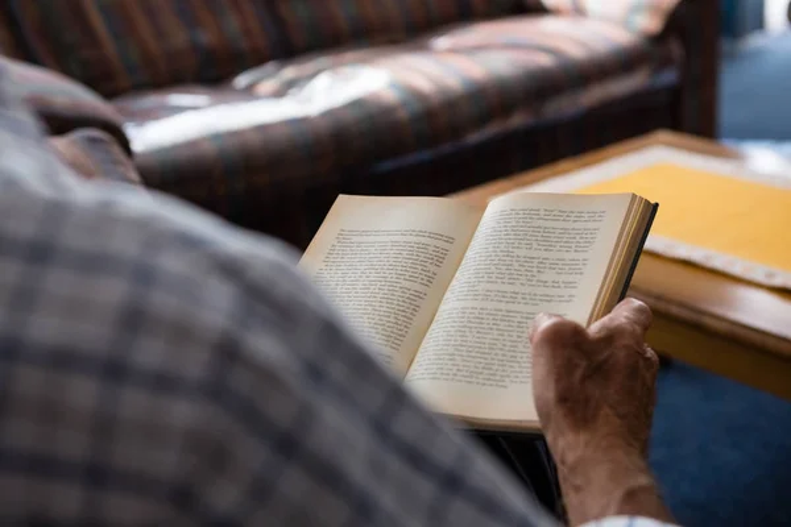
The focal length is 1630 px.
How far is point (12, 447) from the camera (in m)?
0.734
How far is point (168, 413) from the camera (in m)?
0.734
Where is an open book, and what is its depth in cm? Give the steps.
Location: (475, 285)
Endpoints: (338, 303), (636, 261)
Apparent span = sqrt((636 - 338)^2 + (303 - 261)^2) = 301 px
Physical span ≈ 23.8 cm
Distance from the camera = focal length * physical span / apparent span = 1630 * 23.8 / 301 = 128.9 cm
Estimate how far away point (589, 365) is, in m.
1.141
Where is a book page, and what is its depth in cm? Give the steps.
Location: (512, 297)
Endpoints: (438, 407), (585, 196)
Apparent span = sqrt((585 - 438)^2 + (407 - 196)^2) = 257 px
Physical span ≈ 19.9 cm
Distance from the camera = focal length * physical span / apparent span = 1630 * 19.9 / 257 = 126.2 cm
